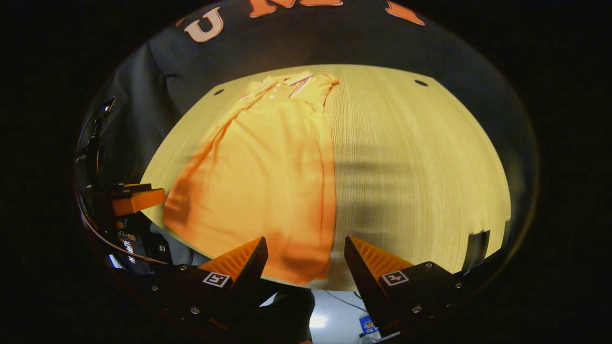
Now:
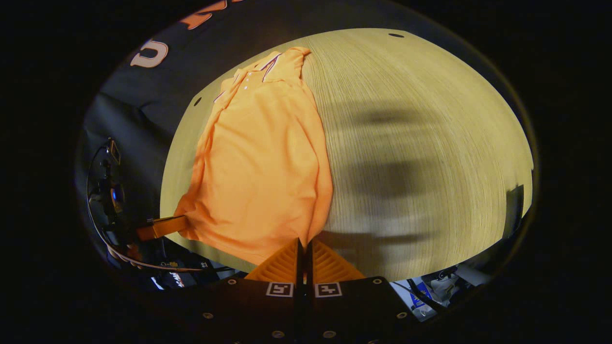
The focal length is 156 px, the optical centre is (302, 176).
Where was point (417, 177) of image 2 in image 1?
[393, 212]
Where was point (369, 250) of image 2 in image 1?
[340, 261]
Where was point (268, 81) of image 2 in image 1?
[294, 98]
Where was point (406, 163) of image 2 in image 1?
[387, 198]
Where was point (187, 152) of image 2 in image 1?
[193, 135]
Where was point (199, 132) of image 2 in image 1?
[212, 121]
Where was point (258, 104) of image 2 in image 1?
[280, 117]
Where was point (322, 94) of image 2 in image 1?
[337, 127]
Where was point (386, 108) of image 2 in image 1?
[384, 152]
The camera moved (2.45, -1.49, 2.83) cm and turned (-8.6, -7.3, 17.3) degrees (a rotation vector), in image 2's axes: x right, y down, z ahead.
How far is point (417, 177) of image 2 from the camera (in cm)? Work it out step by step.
Match in image 1: (393, 212)
Lens distortion: too large to triangulate
Estimated depth ≈ 12.6 cm
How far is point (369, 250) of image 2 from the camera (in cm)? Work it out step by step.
Match in image 1: (340, 261)
Lens distortion: too large to triangulate
Estimated depth ≈ 12.6 cm
